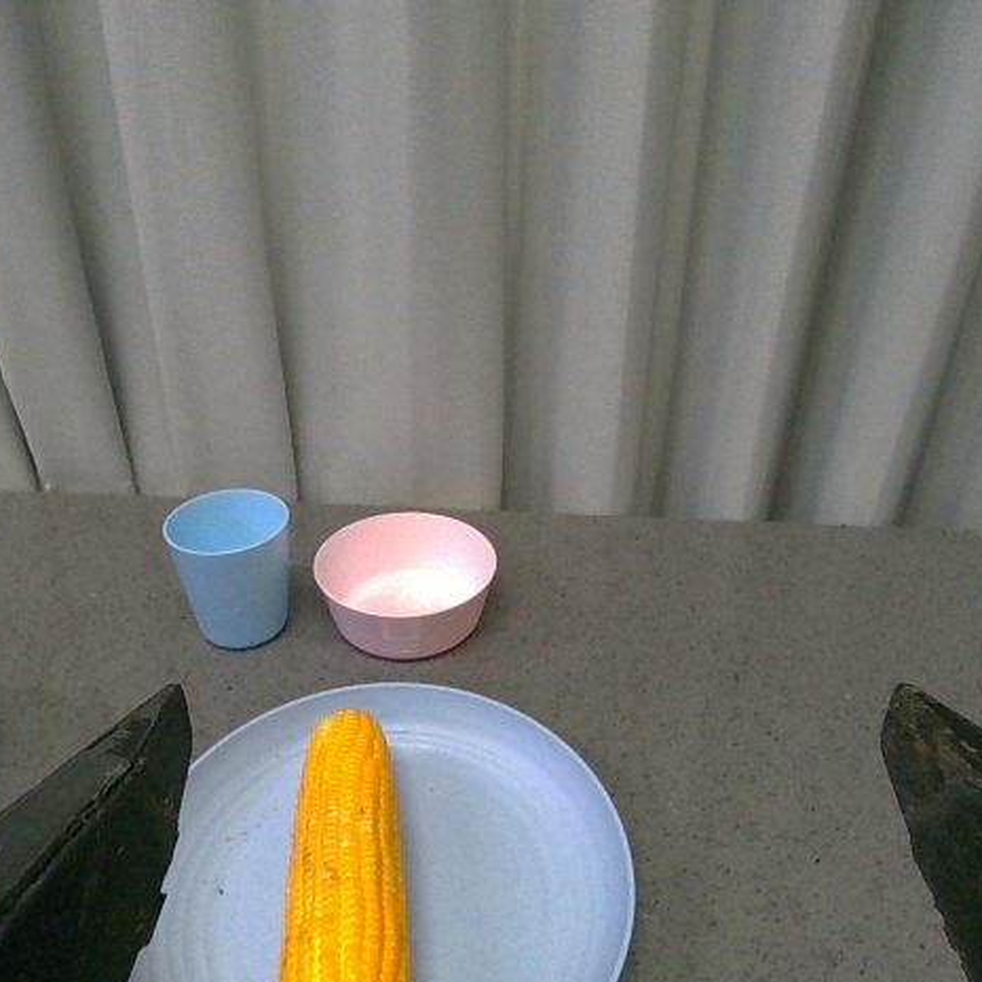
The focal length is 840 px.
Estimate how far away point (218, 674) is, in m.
0.53
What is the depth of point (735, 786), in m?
0.44
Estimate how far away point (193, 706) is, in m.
0.50
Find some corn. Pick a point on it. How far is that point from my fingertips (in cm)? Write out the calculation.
Where the fingertips would meet: at (516, 706), depth ≈ 10.0 cm
Corn: at (345, 940), depth ≈ 31.7 cm
Ahead = object depth - fingertip depth = 31.7 - 10.0 = 21.7 cm
Right of the fingertips ≈ -4.8 cm
Down from the fingertips ≈ 13.8 cm
Straight-line distance = √(ahead² + right² + down²) = √(21.7² + (-4.8)² + 13.8²) = 26.2 cm
